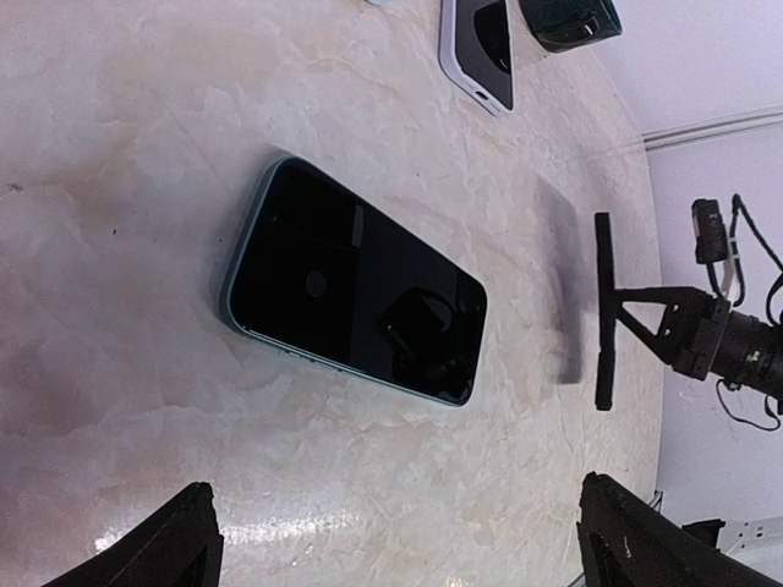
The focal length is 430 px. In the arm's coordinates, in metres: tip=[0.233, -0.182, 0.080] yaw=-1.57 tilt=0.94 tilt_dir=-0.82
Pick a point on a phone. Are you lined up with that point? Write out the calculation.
Phone: pixel (330, 281)
Spot straight below the gripper: (253, 453)
Offset right in the image ≈ 0.030 m
Offset up in the image ≈ 0.065 m
Image right, in the arm's axes = (cos(yaw), sin(yaw)) = (cos(-1.57), sin(-1.57)) = (0.001, -1.000)
Image up, in the arm's axes = (-sin(yaw), cos(yaw)) = (1.000, 0.001)
Move = offset right * image right + offset up * image up = 0.030 * (0.001, -1.000) + 0.065 * (1.000, 0.001) = (0.065, -0.030) m
New position = tip + move = (0.233, -0.182) + (0.065, -0.030) = (0.298, -0.212) m
Length of the move = sqrt(0.065^2 + (-0.030)^2) = 0.072 m
Lined up (within 0.02 m)? 0.072 >= 0.02, so no
